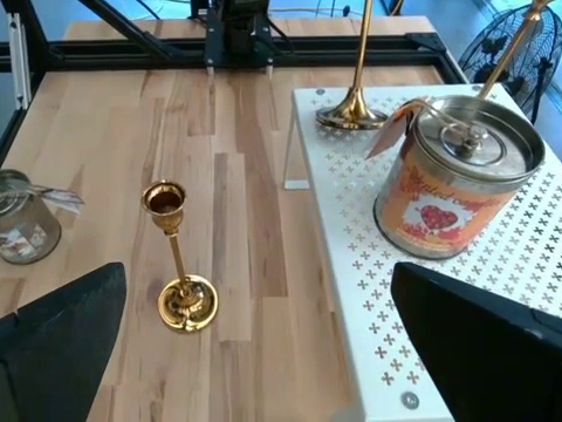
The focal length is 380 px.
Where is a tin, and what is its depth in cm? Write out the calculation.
Pixel: (464, 164)
Endpoints: (407, 133), (496, 215)
Apparent size = sqrt((496 - 407)^2 + (215 - 133)^2) = 121 px
Actual size ≈ 7.6 cm
Depth = focal length * actual size / apparent size = 380 * 7.6 / 121 = 23.9 cm
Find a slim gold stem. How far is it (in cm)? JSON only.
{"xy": [511, 52], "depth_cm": 29.1}
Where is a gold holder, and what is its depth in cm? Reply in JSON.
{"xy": [189, 298], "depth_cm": 40.8}
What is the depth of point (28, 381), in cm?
6.3
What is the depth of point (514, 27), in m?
1.414
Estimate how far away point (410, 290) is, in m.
0.098
